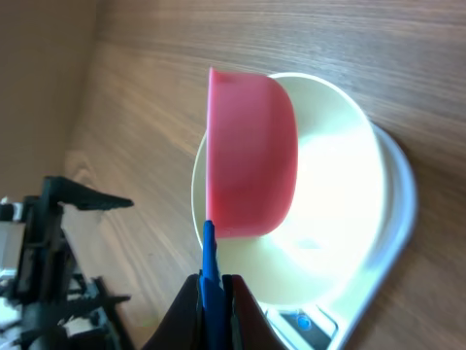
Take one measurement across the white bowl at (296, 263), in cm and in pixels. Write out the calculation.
Physical size ≈ 14.6 cm
Edges: (276, 305), (345, 94)
Apparent size = √((345 - 276)² + (305 - 94)²) = 222 px
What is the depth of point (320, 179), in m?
0.264
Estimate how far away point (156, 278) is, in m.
0.510
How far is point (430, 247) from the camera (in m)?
0.236
